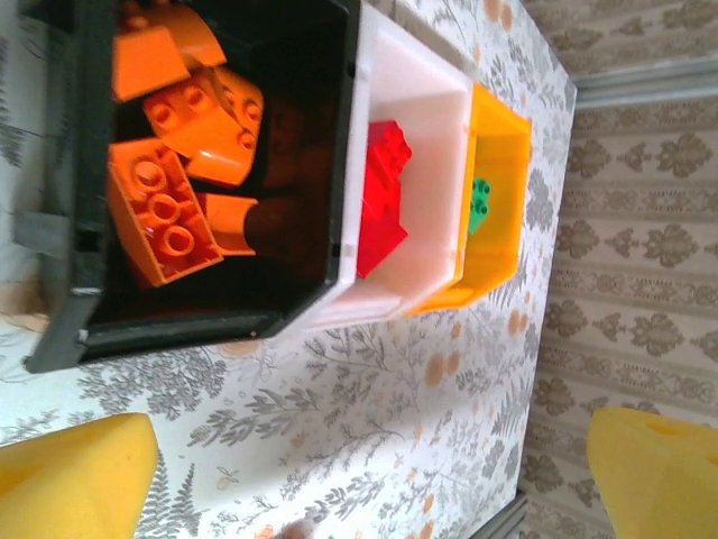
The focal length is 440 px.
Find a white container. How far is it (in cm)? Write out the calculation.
Position in the image: (407, 84)
Edges: (363, 322), (429, 50)
Span in the image = √((429 - 363)² + (322 - 50)²) = 280 px
Physical span ≈ 18.1 cm
Distance = focal length · physical span / span in the image = 440 · 18.1 / 280 = 28.4 cm
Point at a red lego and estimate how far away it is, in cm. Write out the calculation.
Position in the image: (383, 233)
Edges: (380, 260), (393, 121)
Span in the image = √((393 - 380)² + (260 - 121)²) = 140 px
Physical span ≈ 9.6 cm
Distance = focal length · physical span / span in the image = 440 · 9.6 / 140 = 30.2 cm
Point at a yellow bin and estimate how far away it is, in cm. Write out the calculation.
Position in the image: (499, 140)
Edges: (459, 306), (514, 112)
Span in the image = √((514 - 459)² + (306 - 112)²) = 202 px
Physical span ≈ 17.9 cm
Distance = focal length · physical span / span in the image = 440 · 17.9 / 202 = 39.0 cm
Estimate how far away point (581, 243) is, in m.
0.759
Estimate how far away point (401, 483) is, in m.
0.449
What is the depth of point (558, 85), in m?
0.661
